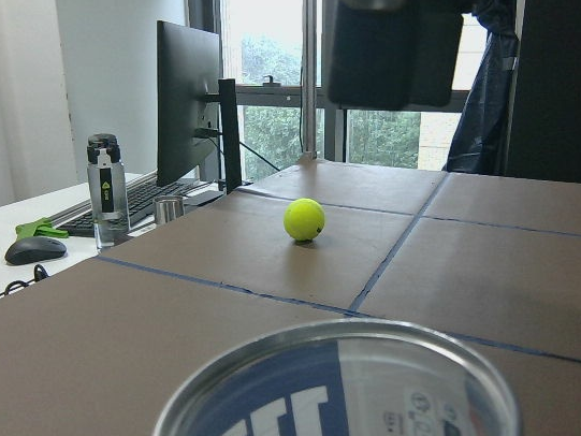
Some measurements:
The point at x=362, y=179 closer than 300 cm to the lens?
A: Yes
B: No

A: Yes

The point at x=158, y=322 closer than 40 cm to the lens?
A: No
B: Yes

A: No

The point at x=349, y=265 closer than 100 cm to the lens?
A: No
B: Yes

B: Yes

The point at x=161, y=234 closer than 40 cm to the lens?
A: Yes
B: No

B: No

